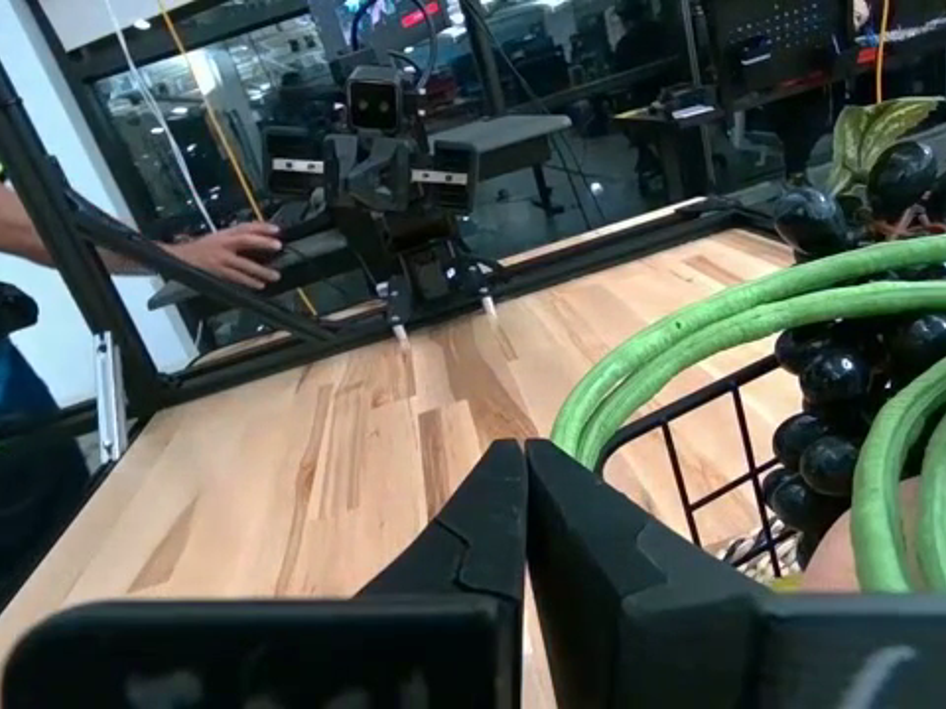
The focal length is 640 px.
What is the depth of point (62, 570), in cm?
47.7
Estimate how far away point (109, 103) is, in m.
3.361
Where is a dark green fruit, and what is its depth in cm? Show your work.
Pixel: (901, 176)
Opposite edges: (872, 205), (929, 148)
Span in pixels = sqrt((929 - 872)**2 + (205 - 148)**2) = 81 px
Real span ~ 2.3 cm
Depth = focal length * real span / span in pixels = 640 * 2.3 / 81 = 18.2 cm
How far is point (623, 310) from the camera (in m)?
0.630
